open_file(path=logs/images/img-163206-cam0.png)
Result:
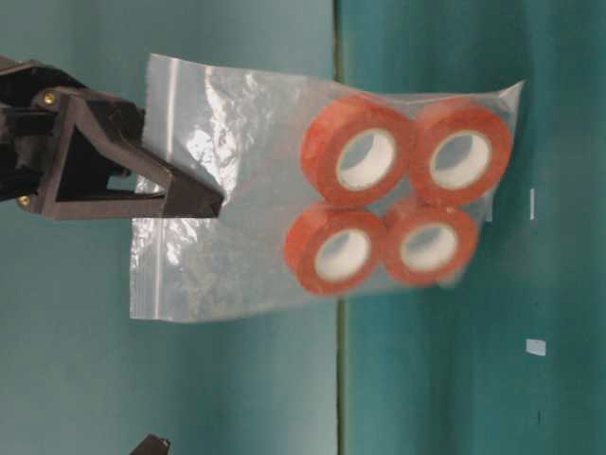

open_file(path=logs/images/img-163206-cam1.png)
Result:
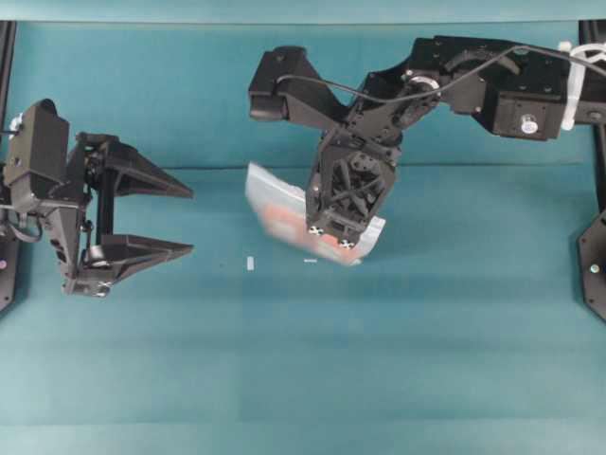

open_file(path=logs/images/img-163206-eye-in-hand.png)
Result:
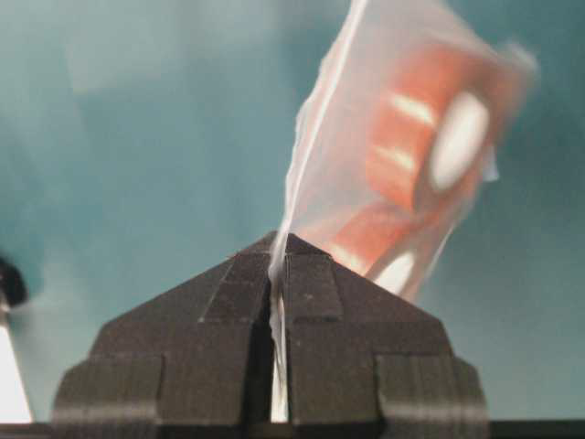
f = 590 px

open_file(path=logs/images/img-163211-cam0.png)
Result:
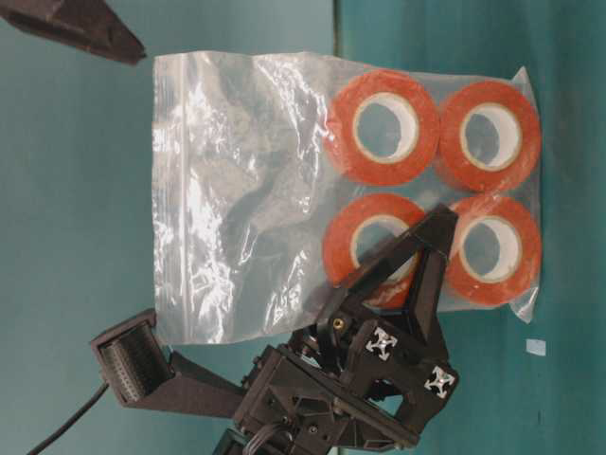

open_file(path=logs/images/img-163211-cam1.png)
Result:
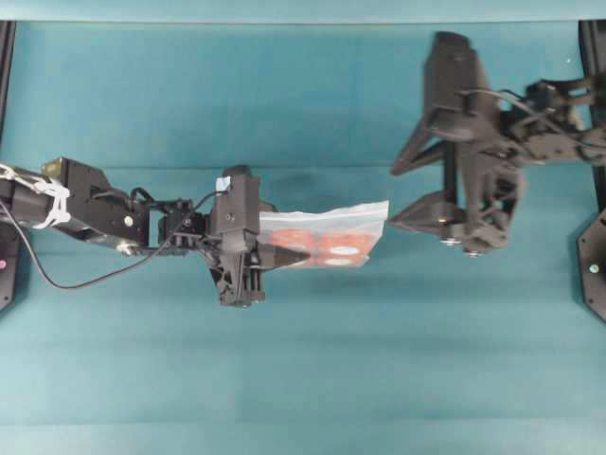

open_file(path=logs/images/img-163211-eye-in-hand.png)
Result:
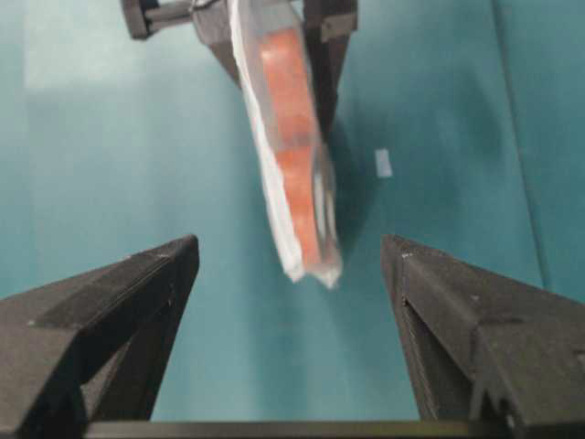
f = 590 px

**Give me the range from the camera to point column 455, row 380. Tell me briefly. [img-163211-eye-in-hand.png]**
It's roughly 118 mm from the lens.

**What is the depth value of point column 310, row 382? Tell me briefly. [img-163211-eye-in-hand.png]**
The depth is 377 mm.

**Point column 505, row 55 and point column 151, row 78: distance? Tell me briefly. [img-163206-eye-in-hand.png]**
Close to 210 mm.

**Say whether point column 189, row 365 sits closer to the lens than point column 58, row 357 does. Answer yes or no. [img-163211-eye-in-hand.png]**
no

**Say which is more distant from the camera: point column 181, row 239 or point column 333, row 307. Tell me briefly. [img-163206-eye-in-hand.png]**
Point column 181, row 239, it's more distant.

